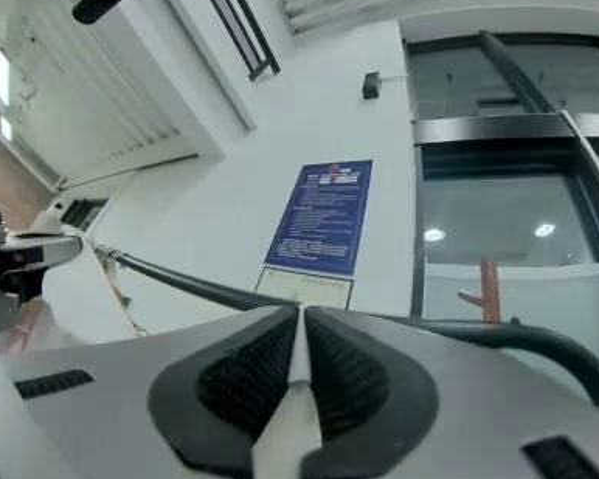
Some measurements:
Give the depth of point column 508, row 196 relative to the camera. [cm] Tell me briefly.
Somewhere near 92.2 centimetres.

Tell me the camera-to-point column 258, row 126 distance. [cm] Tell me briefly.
138.2 centimetres or so.

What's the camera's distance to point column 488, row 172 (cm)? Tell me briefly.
About 100.4 centimetres from the camera.

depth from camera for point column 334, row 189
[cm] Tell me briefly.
Roughly 81.6 centimetres from the viewpoint.

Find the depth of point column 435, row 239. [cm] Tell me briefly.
Point column 435, row 239 sits about 97.9 centimetres away.

